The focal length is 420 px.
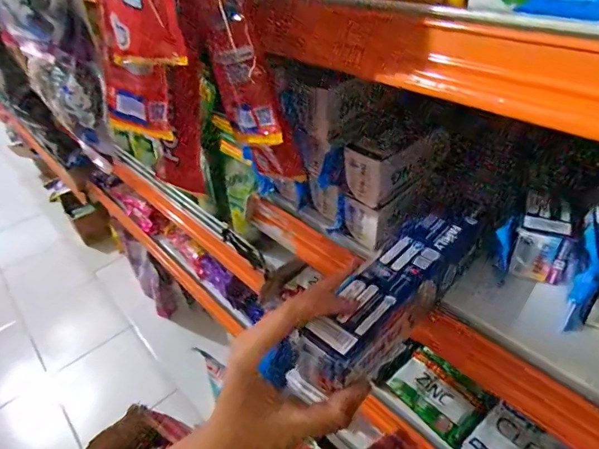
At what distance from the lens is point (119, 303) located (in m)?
1.560

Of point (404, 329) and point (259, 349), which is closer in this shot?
point (259, 349)

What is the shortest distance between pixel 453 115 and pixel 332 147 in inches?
3.92

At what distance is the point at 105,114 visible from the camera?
0.280 metres

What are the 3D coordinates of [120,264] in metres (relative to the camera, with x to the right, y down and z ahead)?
(-0.629, 0.142, 1.469)

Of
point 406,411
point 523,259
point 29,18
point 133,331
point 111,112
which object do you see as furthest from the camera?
point 133,331

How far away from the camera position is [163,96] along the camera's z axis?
254 mm

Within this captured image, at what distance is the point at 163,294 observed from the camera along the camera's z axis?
1.138 metres

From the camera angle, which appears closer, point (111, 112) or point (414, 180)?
point (111, 112)

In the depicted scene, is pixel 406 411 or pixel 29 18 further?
pixel 406 411

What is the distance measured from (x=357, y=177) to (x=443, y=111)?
86 millimetres

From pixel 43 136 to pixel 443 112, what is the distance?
1232 mm

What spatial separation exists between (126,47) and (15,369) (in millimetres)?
2084

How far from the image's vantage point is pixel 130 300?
61.31 inches

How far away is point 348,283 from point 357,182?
9.8 cm

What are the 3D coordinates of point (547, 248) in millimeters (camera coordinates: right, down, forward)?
(183, 18, 308)

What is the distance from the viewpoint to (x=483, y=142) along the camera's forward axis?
0.334 metres

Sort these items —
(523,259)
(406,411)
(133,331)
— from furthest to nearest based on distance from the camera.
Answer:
1. (133,331)
2. (406,411)
3. (523,259)

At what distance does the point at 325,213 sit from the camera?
38.9cm

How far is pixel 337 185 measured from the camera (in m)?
0.364

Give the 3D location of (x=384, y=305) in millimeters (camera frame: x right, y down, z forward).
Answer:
(53, 51, 263)

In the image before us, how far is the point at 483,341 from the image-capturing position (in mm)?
354

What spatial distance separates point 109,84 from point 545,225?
0.318 metres
